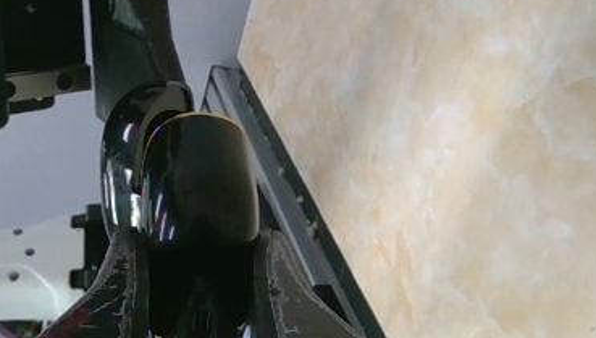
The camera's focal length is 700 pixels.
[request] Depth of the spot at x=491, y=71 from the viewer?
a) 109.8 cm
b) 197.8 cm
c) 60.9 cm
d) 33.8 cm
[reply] d) 33.8 cm
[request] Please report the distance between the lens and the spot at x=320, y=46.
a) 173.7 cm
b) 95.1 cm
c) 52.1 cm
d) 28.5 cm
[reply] c) 52.1 cm
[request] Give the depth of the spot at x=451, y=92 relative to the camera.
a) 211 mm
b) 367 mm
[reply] b) 367 mm
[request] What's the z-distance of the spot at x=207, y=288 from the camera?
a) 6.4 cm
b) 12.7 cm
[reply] b) 12.7 cm
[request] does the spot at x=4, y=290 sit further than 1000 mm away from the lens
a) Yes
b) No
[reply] b) No
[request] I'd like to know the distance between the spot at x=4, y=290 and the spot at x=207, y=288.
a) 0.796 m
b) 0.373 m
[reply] b) 0.373 m
